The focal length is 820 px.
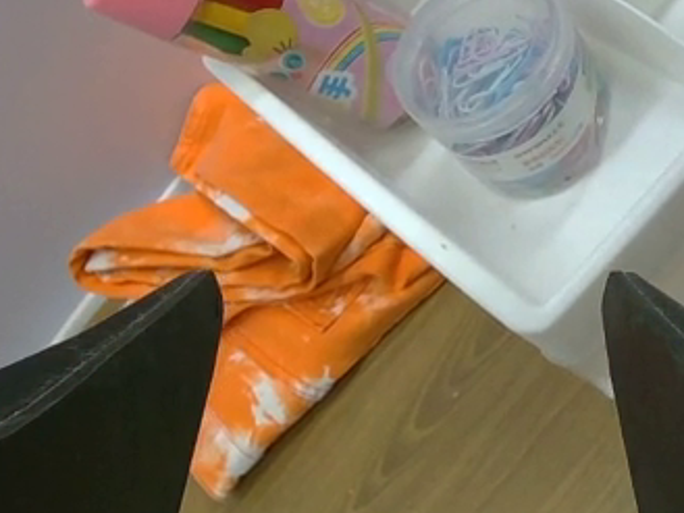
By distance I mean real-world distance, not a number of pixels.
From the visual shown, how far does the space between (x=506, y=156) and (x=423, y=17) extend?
56 mm

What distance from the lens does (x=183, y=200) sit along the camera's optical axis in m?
0.636

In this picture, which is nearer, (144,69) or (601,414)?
(601,414)

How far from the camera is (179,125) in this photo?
0.716 meters

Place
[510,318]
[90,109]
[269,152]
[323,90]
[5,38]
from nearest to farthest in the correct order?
[510,318] < [323,90] < [269,152] < [5,38] < [90,109]

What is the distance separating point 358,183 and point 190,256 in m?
0.341

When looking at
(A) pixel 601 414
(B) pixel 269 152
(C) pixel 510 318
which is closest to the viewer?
(C) pixel 510 318

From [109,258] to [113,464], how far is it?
0.514 metres

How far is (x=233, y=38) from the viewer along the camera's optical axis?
0.892ft

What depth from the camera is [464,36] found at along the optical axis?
0.262 m

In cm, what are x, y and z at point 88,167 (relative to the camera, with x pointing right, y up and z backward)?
(-20.7, 7.5, -69.6)

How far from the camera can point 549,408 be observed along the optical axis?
0.463m

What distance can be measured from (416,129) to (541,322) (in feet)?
0.359

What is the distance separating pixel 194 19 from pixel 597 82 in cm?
13.3

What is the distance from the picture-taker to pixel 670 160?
25.5 cm

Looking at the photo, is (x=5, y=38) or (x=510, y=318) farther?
(x=5, y=38)

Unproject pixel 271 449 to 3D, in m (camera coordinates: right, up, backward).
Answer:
(-0.045, -0.129, -0.569)

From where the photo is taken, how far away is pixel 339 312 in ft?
1.771

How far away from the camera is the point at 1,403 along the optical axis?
0.305 feet

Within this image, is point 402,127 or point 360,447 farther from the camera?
point 360,447

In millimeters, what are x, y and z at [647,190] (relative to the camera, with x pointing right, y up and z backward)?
(100, 22, -255)

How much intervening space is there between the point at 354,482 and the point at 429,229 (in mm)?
315

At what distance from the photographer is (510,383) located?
0.482 meters
